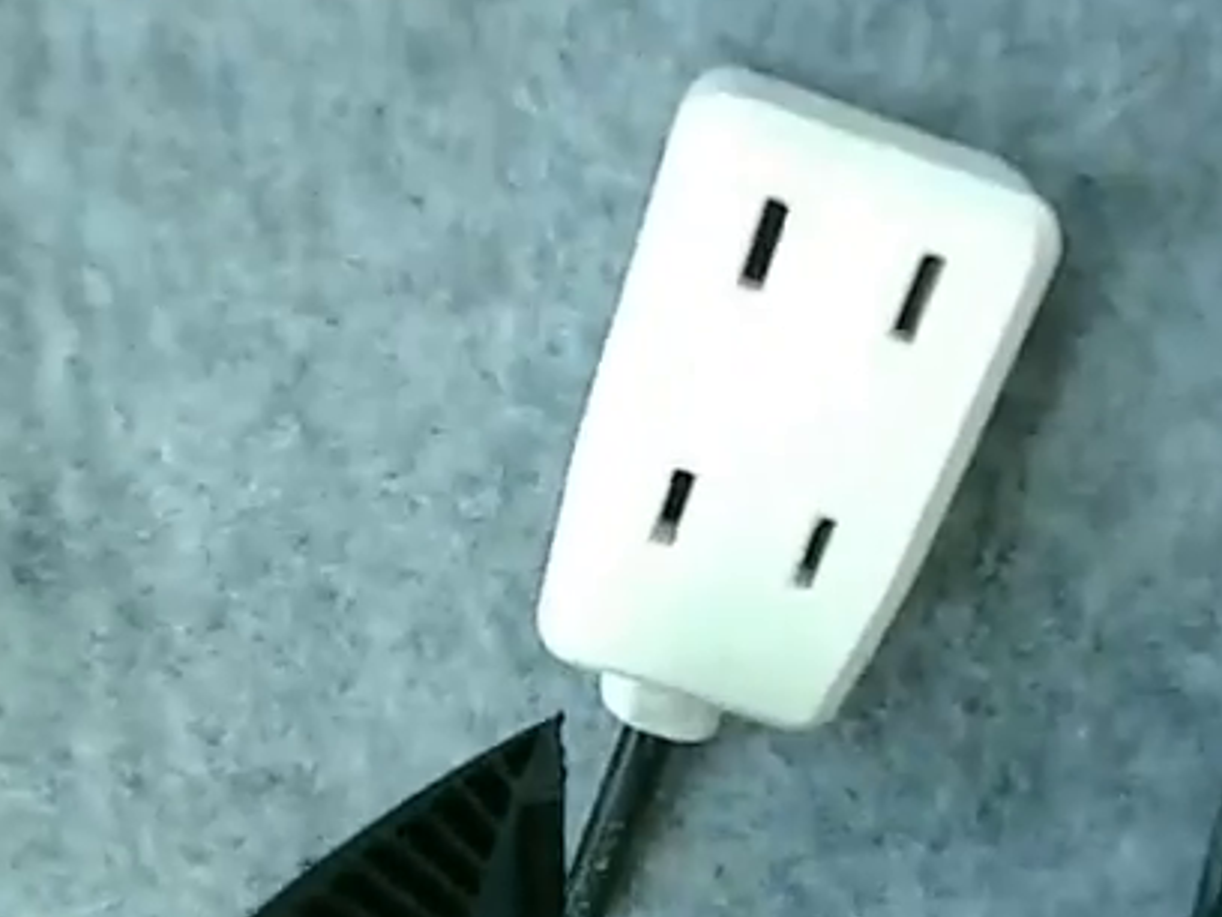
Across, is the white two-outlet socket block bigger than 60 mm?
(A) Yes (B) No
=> B
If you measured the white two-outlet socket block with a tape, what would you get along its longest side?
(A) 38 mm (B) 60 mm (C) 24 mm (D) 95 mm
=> B
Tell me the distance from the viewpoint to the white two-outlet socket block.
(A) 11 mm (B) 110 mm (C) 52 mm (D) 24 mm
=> B
